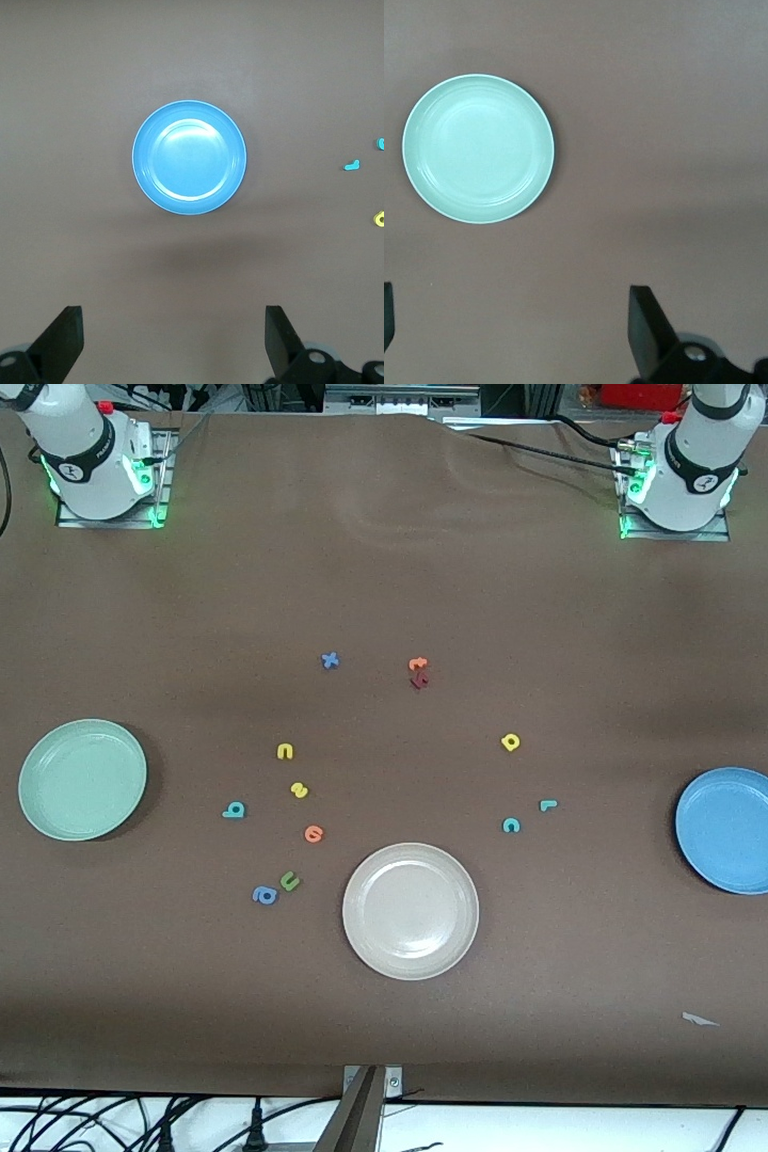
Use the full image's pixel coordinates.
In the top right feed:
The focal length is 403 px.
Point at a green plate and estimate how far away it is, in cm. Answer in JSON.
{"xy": [478, 149], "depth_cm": 54.4}
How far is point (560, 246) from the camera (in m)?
0.570
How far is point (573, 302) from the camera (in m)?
0.584
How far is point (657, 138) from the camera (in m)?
0.544
